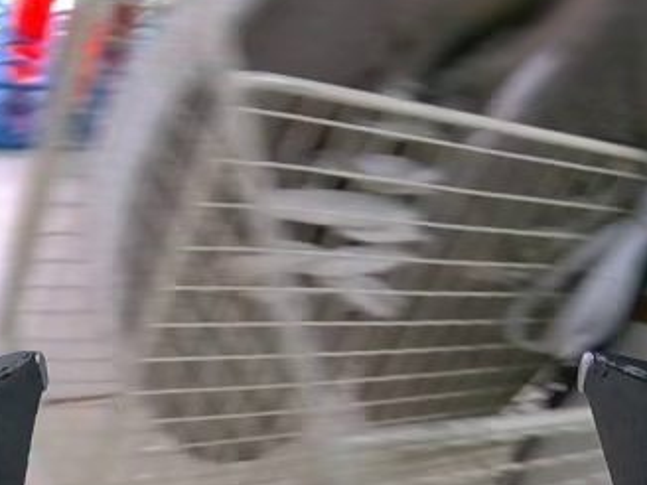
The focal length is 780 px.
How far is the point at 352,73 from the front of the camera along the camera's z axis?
191 millimetres

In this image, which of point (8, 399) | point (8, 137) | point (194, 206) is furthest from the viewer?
point (8, 137)

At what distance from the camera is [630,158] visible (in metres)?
0.25

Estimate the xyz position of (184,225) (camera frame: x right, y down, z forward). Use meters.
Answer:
(-0.036, -0.004, 0.202)

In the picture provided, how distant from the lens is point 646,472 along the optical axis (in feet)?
0.29

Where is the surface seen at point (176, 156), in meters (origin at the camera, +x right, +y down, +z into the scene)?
(-0.037, -0.021, 0.197)

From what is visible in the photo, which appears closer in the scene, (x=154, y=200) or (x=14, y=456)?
(x=14, y=456)

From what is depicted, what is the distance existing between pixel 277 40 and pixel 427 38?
36 mm

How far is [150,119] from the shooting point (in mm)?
198

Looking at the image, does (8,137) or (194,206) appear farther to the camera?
(8,137)

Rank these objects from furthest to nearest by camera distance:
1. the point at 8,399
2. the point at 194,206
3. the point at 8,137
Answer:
the point at 8,137
the point at 194,206
the point at 8,399

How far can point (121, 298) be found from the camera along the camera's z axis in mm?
216

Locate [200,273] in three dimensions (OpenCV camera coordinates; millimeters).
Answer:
(-33, 9, 211)

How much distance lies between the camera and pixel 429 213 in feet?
0.74

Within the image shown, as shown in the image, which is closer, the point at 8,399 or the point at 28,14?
the point at 8,399

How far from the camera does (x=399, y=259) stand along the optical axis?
232mm

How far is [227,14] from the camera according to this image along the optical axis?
18.3 centimetres

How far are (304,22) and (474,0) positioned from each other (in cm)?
4.2

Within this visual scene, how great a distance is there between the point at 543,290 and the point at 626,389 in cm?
17.5

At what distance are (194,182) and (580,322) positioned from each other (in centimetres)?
14.0

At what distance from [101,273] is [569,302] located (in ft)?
0.50

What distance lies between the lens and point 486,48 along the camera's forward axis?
201 mm

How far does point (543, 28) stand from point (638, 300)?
10.8 centimetres
